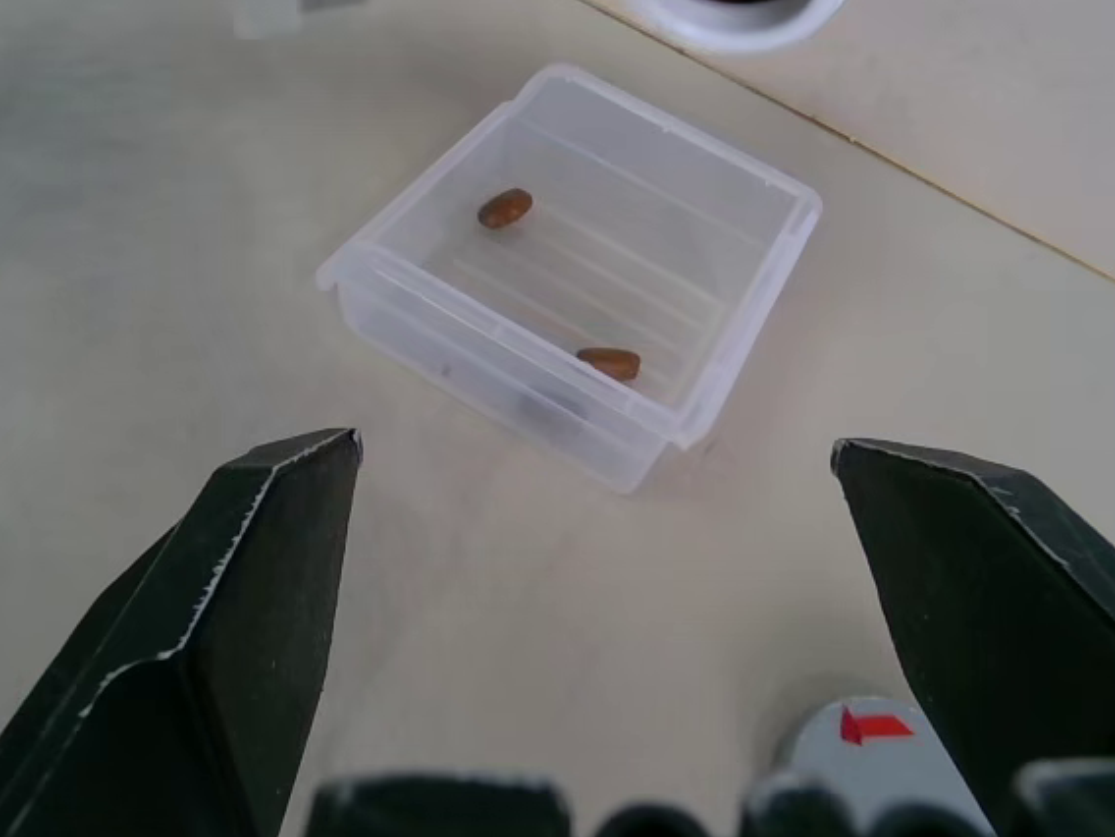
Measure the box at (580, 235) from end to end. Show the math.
Physical size ≈ 10.5 cm
Opposite edges: (480, 409), (655, 106)
Apparent size = √((655 - 480)² + (409 - 106)²) = 350 px
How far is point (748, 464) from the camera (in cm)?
22.1
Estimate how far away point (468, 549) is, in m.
0.19
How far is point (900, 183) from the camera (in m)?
0.31
